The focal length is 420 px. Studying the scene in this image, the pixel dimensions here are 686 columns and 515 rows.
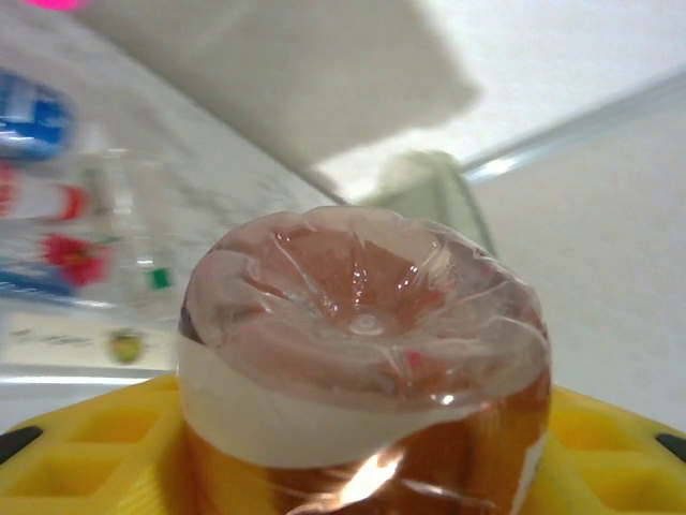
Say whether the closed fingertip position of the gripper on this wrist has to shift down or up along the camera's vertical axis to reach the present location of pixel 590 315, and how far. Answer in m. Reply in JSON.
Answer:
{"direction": "down", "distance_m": 0.073}

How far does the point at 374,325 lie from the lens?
0.08 metres

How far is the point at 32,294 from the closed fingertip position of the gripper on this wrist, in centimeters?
28.9

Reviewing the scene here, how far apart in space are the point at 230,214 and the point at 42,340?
0.33 m

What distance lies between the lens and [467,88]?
666mm

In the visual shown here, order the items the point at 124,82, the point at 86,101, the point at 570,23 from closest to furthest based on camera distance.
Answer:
the point at 86,101
the point at 124,82
the point at 570,23

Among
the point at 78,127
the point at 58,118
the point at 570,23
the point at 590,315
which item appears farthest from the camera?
the point at 590,315

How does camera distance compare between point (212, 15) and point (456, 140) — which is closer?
point (212, 15)

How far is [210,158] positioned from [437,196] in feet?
1.07

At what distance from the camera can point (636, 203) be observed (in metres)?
0.72

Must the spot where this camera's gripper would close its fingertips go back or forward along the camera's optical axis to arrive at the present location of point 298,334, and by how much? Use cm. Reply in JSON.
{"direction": "back", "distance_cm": 2.8}

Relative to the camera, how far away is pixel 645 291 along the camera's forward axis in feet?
2.21

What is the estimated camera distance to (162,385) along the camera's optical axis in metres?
0.08

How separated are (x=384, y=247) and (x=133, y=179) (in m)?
0.43

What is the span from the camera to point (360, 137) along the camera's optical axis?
2.447 ft

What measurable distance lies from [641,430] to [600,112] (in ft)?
2.83

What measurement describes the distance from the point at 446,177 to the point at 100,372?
1.185ft

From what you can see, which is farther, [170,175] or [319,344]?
[170,175]

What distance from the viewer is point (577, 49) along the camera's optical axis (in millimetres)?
620

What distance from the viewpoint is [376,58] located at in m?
0.59

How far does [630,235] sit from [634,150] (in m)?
0.16

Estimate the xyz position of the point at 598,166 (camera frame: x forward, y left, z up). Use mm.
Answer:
(766, -473, 163)

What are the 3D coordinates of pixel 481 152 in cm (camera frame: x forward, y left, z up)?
(84.3, -28.2, 20.7)

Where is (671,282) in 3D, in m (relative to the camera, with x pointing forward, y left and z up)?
(0.660, -0.524, -0.043)

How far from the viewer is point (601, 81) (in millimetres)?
693

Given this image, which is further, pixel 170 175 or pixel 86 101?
pixel 170 175

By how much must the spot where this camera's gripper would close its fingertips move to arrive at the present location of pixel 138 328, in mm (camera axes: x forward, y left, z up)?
(241, 164, -29)
